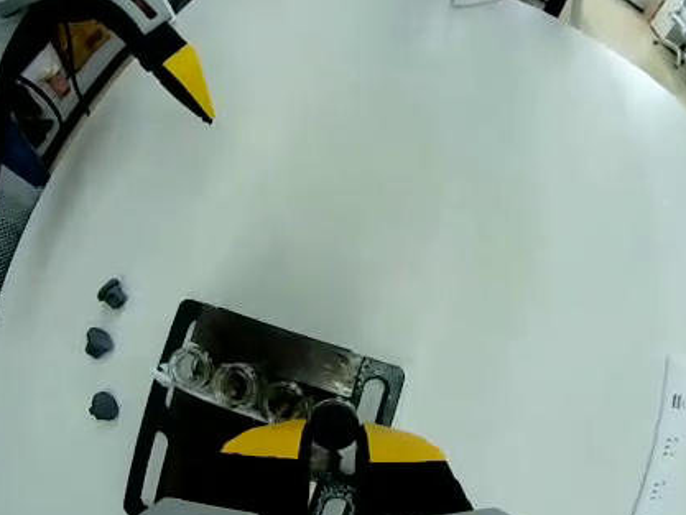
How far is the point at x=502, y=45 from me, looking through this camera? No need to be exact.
310 millimetres
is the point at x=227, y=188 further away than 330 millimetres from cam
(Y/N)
N
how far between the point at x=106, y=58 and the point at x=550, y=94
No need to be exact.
1731 millimetres
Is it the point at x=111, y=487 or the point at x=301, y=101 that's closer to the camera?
the point at x=111, y=487
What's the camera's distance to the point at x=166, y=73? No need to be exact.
159 millimetres
